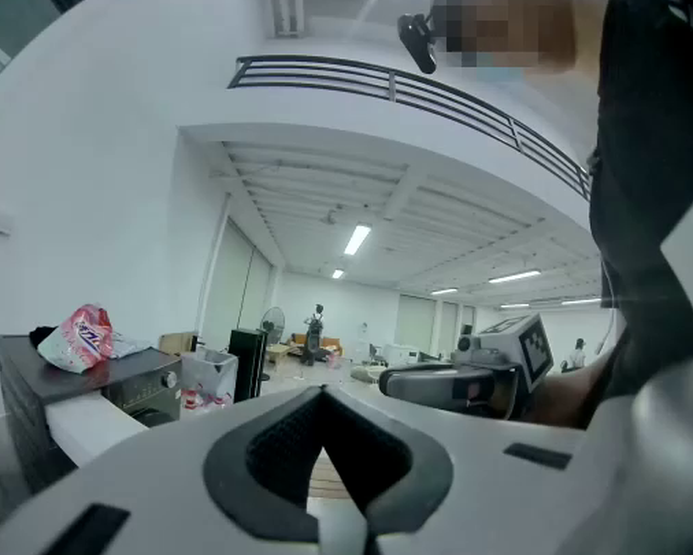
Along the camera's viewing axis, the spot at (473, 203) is 2.25 meters out.
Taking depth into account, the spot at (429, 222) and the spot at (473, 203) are 0.71 meters apart.
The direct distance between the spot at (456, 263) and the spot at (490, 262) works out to 0.68 meters.
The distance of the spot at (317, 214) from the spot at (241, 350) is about 2.27 meters.
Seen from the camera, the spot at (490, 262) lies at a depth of 3.74 meters.
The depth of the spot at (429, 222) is 2.87 meters.
